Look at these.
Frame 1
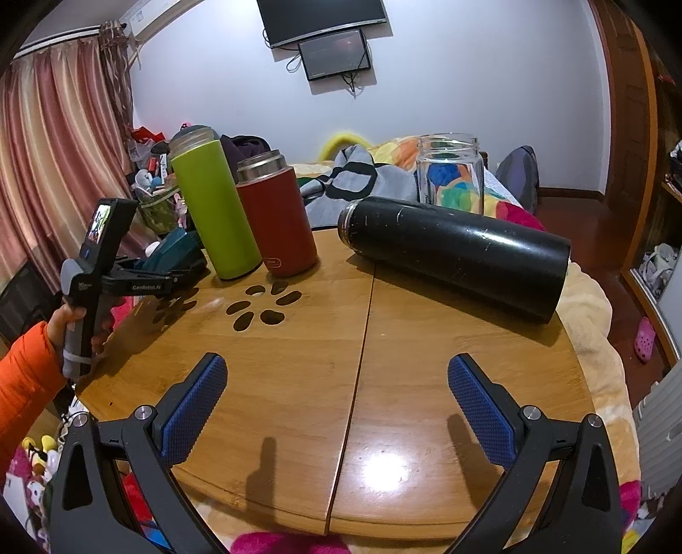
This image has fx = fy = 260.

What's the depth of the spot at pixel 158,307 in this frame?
12.0 in
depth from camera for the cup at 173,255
11.8 in
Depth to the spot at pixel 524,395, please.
4.7 in
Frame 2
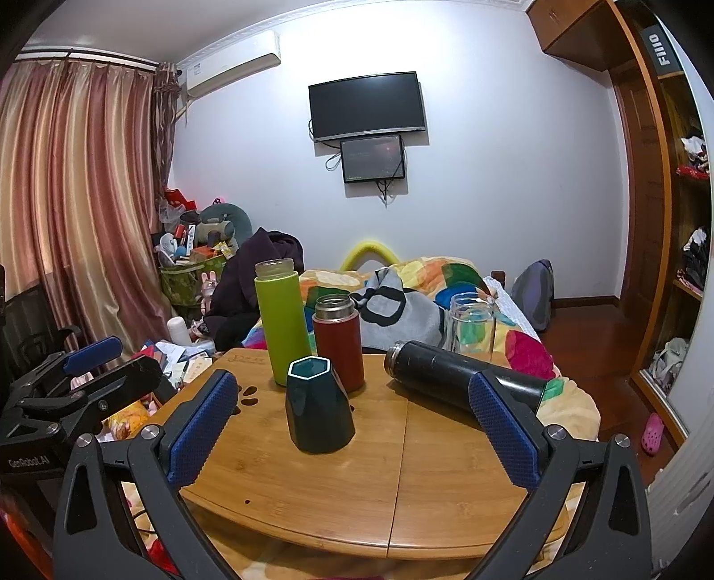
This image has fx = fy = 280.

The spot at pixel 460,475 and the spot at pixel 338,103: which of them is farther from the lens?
The spot at pixel 338,103
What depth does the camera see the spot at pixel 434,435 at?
10.6 in
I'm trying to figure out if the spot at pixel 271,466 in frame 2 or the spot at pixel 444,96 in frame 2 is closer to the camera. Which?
The spot at pixel 271,466 in frame 2
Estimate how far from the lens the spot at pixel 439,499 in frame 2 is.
7.4 in
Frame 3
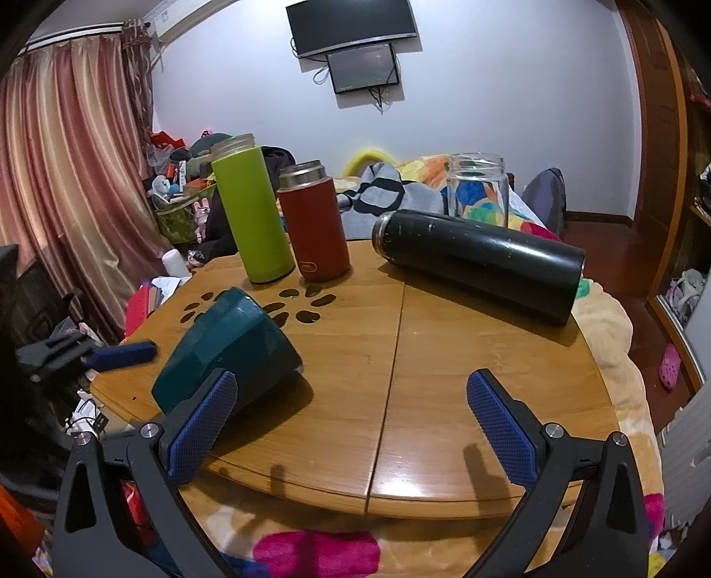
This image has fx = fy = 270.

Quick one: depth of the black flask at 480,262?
7.9 in
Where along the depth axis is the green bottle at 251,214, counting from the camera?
11.5 in
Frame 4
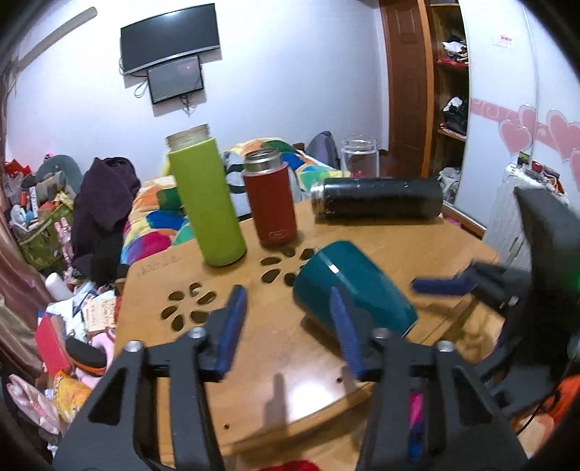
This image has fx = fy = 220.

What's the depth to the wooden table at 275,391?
5.8 in
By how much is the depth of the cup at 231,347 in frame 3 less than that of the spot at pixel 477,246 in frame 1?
0.9 in
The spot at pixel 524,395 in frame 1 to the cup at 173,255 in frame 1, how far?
15.3 in
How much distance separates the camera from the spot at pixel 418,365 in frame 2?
12.7 in
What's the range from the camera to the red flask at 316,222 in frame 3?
10.7 in
